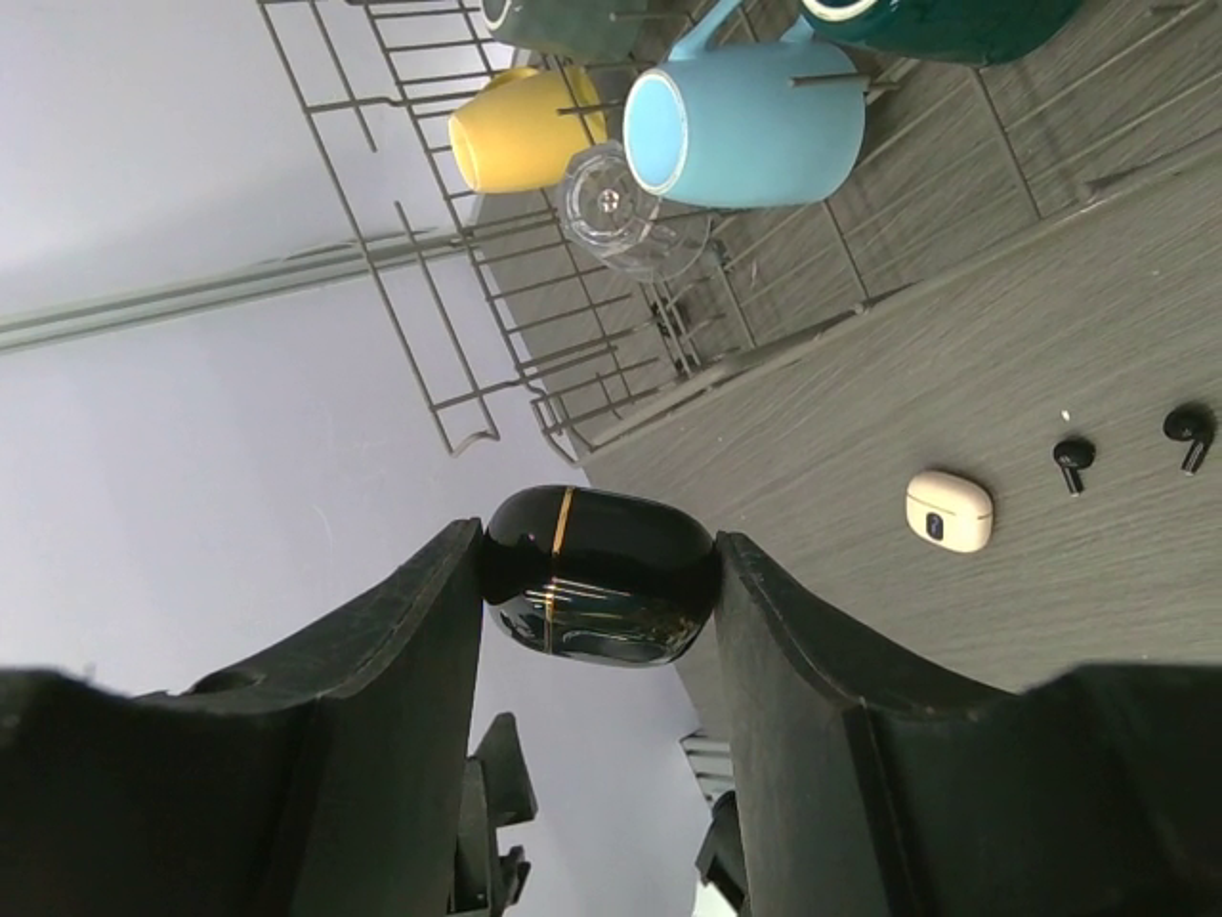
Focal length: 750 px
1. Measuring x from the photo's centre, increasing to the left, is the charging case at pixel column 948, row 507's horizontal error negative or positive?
Negative
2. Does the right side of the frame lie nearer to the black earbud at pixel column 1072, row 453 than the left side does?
Yes
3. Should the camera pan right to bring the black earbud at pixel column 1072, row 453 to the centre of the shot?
Yes
